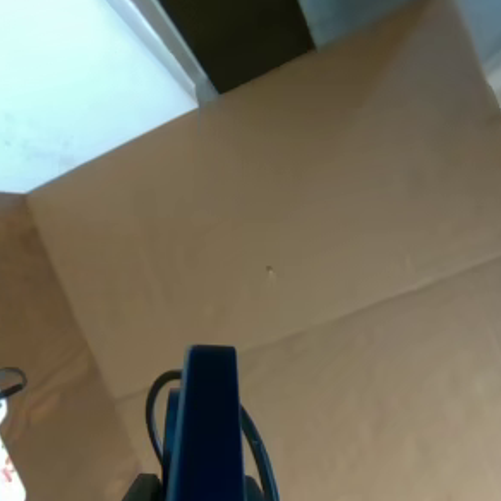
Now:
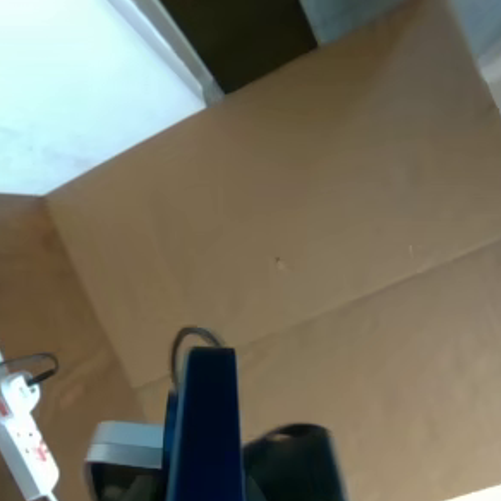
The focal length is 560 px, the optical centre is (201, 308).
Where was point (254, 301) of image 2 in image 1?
[243, 312]
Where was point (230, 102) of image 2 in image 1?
[224, 102]
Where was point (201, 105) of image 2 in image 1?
[193, 104]
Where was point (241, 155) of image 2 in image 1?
[233, 158]
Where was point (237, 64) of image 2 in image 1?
[232, 63]
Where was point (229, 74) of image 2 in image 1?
[223, 73]
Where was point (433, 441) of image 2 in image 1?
[425, 465]
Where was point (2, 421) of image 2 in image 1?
out of view
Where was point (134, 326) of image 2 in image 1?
[116, 334]
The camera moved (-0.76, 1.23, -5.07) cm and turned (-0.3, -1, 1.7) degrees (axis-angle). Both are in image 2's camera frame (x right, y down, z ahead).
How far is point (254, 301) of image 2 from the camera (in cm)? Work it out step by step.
In image 1: (243, 312)
Lens distortion: small
Without the rotation = (243, 312) rotated by (0.3, 1, -1.7) degrees = (253, 308)
Shift in y = 308 - 301 = 7 px, too small to triangulate
Depth by eye ~ 100.6 cm
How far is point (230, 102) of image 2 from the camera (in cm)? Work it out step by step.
In image 1: (224, 102)
Lens distortion: small
Without the rotation = (224, 102) rotated by (0.3, 1, -1.7) degrees = (228, 98)
Shift in y = 98 - 102 = -4 px, too small to triangulate
Depth by eye ~ 94.9 cm
